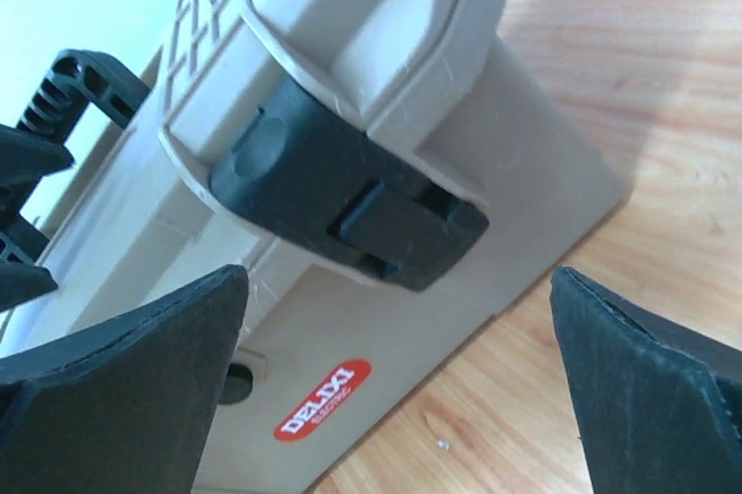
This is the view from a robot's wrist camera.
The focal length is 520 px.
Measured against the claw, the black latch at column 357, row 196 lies left.
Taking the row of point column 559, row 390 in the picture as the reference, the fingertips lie above it.
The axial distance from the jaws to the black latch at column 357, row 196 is 46mm.
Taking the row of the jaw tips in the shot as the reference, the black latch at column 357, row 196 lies above it.
